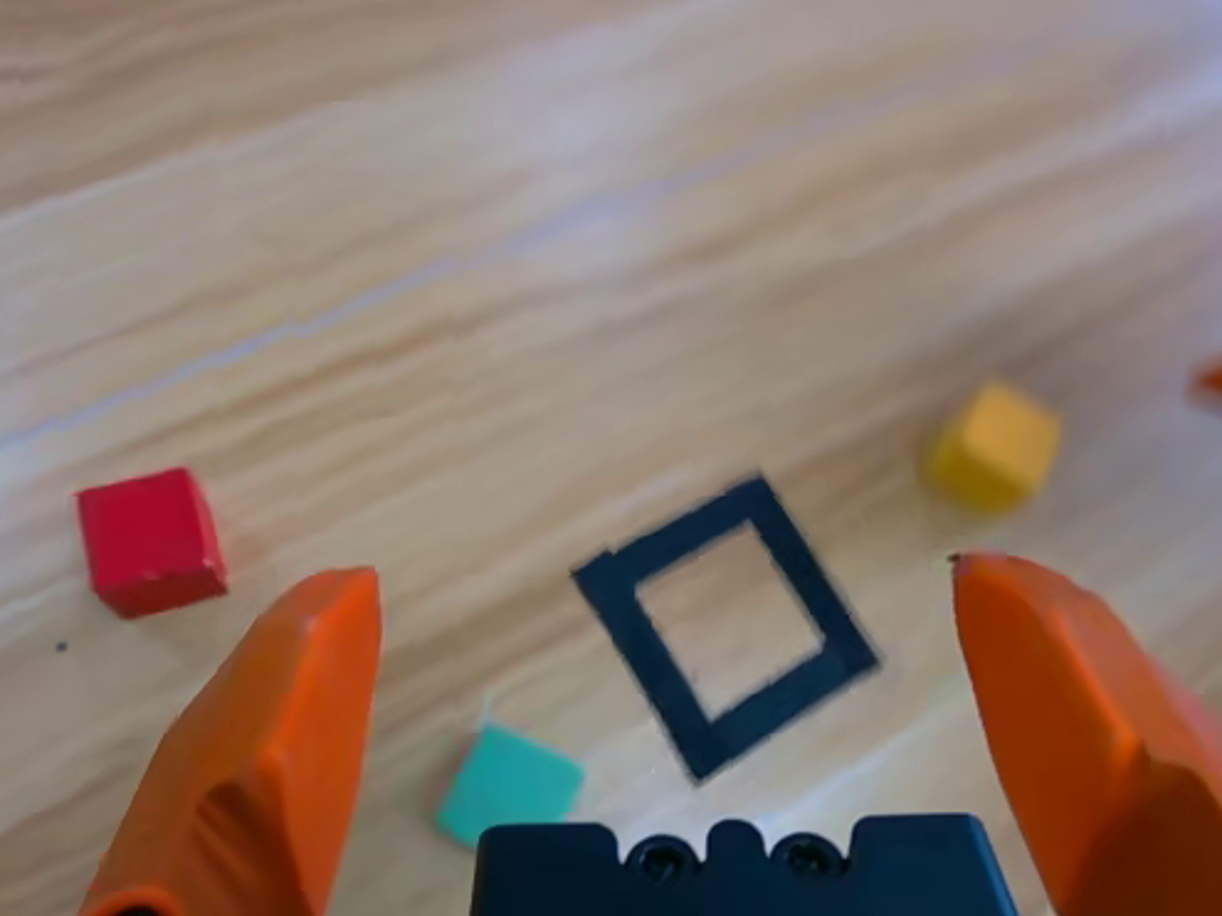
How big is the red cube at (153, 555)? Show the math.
True size ≈ 5.3 cm
Opposite edges: (135, 477), (166, 612)
Apparent size = √((166 − 135)² + (612 − 477)²) = 139 px
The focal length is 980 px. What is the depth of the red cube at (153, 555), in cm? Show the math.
Depth = focal length × true size / apparent size = 980 × 5.3 / 139 = 37.4 cm
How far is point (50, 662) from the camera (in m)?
0.366
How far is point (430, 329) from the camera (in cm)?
43.9
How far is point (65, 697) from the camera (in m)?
0.363
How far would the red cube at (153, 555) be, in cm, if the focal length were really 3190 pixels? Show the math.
Depth = focal length × true size / apparent size = 3190 × 5.3 / 139 = 121.6 cm
